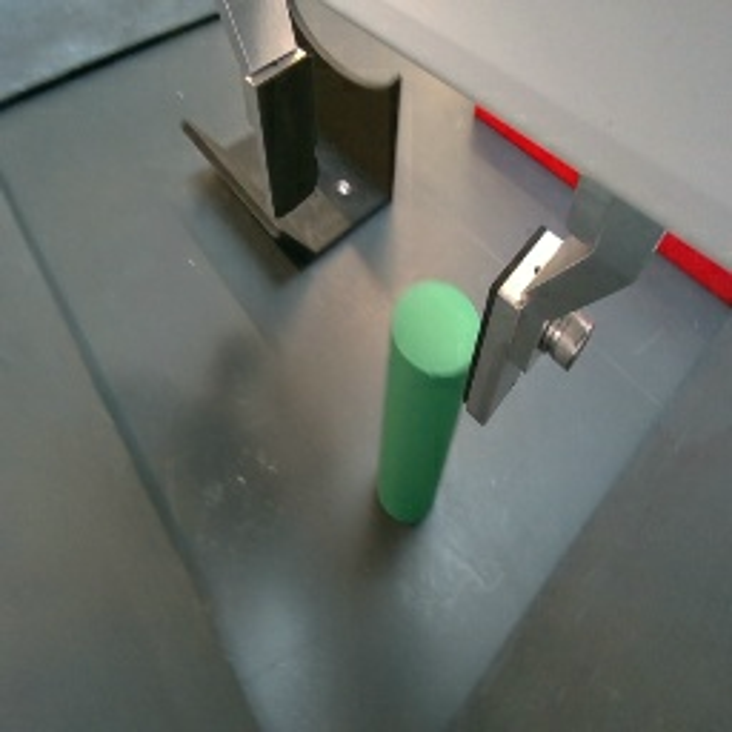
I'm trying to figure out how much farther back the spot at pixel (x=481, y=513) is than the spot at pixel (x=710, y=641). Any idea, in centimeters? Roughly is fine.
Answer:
8 cm
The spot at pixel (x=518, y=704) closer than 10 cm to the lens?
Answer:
no
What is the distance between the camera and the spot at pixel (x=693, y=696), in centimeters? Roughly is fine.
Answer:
14 cm
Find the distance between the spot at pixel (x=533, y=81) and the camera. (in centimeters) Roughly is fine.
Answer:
7 cm
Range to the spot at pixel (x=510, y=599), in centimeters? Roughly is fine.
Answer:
21 cm
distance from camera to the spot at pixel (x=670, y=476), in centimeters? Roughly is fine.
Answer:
21 cm
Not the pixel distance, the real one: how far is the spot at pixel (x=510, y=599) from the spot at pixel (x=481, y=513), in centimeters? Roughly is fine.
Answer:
3 cm
